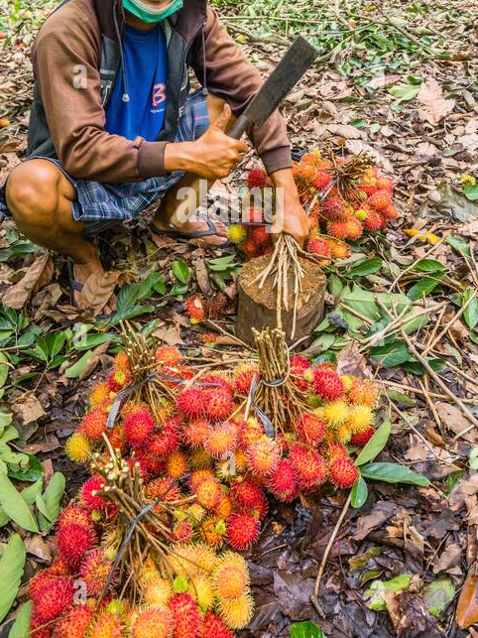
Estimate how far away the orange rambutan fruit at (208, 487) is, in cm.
125.3
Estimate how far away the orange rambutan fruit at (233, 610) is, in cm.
114.0
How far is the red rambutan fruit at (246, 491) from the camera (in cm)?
128.9
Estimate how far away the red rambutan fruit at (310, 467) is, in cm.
131.5
